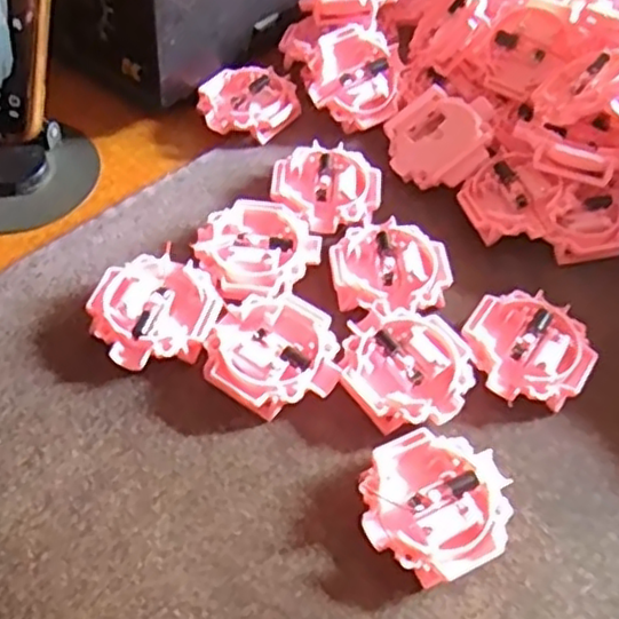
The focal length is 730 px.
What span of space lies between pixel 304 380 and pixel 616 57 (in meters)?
0.221

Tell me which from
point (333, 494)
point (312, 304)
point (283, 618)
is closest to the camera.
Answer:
point (283, 618)

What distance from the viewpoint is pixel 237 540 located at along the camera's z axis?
264 millimetres

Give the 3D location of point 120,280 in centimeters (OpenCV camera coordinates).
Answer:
(-8.1, -1.2, 31.2)

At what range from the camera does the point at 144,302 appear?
307mm

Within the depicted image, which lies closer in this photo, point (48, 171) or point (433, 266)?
point (433, 266)

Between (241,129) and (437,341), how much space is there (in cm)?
16.3

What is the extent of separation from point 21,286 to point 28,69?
0.093 metres

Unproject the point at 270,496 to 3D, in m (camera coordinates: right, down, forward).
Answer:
(-0.015, 0.071, 0.275)

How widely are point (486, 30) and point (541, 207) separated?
0.112 m

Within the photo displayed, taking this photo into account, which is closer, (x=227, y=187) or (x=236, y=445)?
(x=236, y=445)

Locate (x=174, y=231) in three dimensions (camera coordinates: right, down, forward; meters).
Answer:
(-0.065, -0.037, 0.350)

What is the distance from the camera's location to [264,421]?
0.960 ft

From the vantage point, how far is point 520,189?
0.353 metres

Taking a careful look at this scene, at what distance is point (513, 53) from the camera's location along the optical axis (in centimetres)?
39.2

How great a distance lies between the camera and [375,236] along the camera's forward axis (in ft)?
1.116

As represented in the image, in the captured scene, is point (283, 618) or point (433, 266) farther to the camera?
point (433, 266)

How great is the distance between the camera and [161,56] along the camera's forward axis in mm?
368

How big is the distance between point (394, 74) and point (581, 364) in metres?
0.188

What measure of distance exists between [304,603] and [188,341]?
11.1cm

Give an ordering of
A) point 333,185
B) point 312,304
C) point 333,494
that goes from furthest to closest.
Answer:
point 333,185 > point 312,304 > point 333,494

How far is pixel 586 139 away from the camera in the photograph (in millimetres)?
356

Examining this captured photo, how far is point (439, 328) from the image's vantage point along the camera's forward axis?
1.018ft
